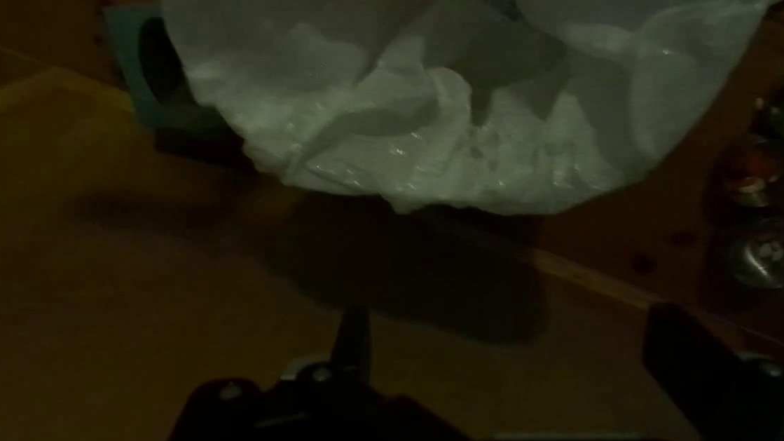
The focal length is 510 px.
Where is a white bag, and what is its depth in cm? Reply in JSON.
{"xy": [410, 132], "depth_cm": 29.3}
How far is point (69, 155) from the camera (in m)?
0.507
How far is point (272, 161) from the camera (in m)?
0.269
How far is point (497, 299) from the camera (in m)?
0.534
